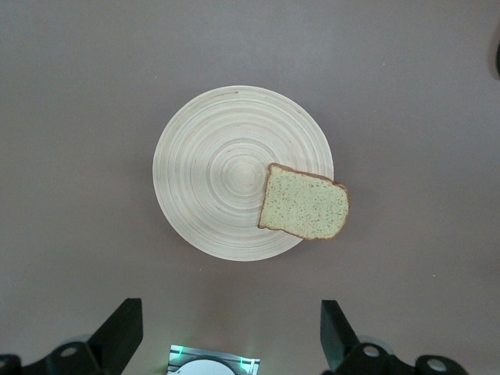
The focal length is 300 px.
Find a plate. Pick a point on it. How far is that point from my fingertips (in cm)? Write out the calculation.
Where the fingertips would meet: at (233, 305), depth ≈ 16.4 cm
Plate: at (217, 146), depth ≈ 51.8 cm
Ahead = object depth − fingertip depth = 51.8 − 16.4 = 35.4 cm
Right of the fingertips ≈ -4.9 cm
Down from the fingertips ≈ -13.8 cm
Total distance = √(ahead² + right² + down²) = √(35.4² + (-4.9)² + (-13.8)²) = 38.3 cm
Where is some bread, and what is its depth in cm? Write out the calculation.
Pixel: (306, 205)
Edges: (264, 195), (346, 214)
Span in the image = √((346 − 264)² + (214 − 195)²) = 84 px
True span ≈ 13.9 cm
Depth = focal length × true span ÷ span in the image = 300 × 13.9 ÷ 84 = 49.6 cm
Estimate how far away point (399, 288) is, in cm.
60.3
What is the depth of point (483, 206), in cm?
55.1
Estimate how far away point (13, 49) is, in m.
0.487
